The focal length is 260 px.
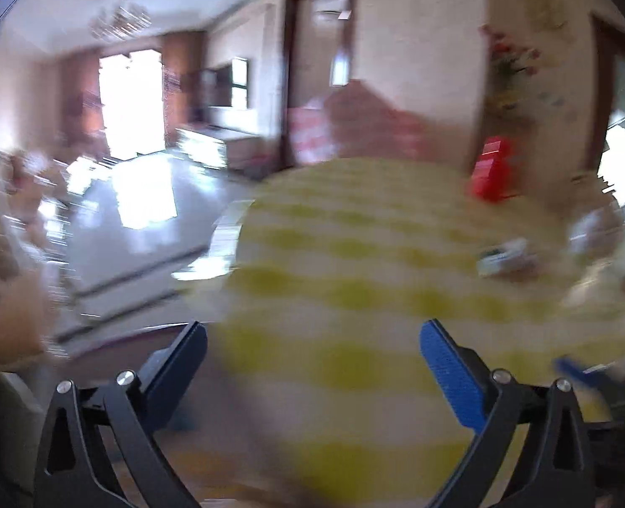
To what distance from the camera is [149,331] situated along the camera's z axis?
0.273m

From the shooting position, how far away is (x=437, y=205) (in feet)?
2.104

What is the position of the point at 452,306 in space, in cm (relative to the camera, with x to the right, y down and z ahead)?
(20.2, 7.7, 33.1)

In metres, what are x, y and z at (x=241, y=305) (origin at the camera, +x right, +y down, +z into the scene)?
(-0.089, 0.064, 0.309)

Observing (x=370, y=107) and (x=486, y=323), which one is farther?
(x=370, y=107)

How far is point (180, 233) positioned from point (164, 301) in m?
0.770

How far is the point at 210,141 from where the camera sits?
288.4cm

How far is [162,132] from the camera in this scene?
3.729m

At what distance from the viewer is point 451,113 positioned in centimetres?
117.9

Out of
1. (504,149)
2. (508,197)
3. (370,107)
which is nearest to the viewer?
(504,149)

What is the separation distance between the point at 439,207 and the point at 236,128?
337.9 centimetres

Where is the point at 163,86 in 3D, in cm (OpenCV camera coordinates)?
(-261.8, -291.7, 325.7)

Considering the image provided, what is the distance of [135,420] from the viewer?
0.148ft

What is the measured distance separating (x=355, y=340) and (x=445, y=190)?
27.52 inches

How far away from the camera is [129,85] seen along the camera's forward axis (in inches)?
110.67

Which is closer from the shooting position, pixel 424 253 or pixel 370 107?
pixel 424 253

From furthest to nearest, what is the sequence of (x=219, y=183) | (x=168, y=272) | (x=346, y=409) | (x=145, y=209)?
(x=219, y=183), (x=145, y=209), (x=168, y=272), (x=346, y=409)

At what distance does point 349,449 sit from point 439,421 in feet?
0.309

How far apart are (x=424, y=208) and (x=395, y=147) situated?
87.7 cm

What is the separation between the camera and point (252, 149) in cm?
293.1

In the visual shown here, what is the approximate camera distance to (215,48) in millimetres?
3034

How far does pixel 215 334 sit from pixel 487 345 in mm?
344

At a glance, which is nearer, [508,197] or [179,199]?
[508,197]
